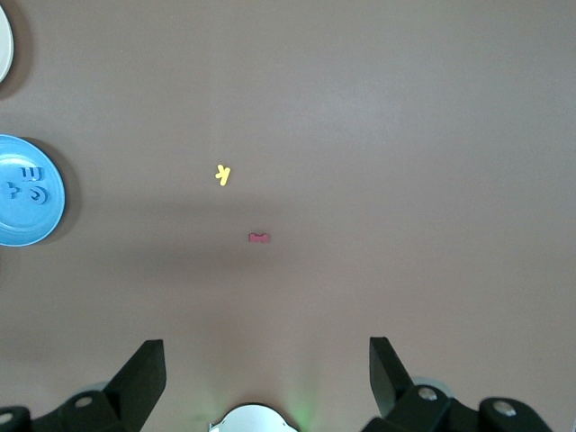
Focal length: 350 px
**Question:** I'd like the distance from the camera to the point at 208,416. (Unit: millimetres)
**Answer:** 729 millimetres or so.

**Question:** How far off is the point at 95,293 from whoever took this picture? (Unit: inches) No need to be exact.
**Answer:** Somewhere near 26 inches.

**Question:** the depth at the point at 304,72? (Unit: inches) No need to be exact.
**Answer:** About 23 inches from the camera.

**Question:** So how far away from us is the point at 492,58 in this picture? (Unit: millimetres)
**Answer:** That's 583 millimetres.

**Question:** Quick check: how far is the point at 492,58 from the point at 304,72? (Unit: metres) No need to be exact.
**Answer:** ~0.32 metres

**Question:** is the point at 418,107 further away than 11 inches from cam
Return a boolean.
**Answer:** true

